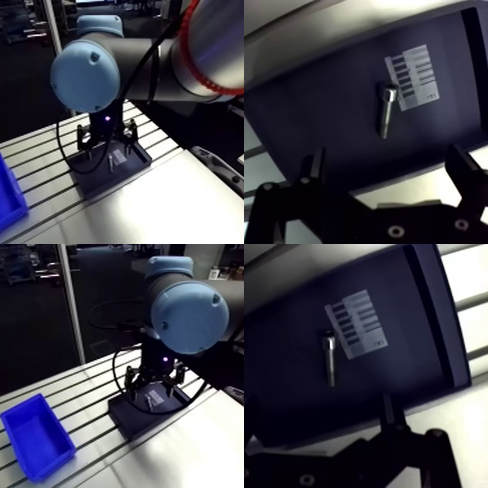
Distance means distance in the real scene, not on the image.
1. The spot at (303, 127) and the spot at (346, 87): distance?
0.054 m
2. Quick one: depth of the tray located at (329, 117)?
0.213 m
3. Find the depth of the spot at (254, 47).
0.184 m
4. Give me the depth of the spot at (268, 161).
0.242 m
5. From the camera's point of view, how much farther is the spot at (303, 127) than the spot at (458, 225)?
0.133 m
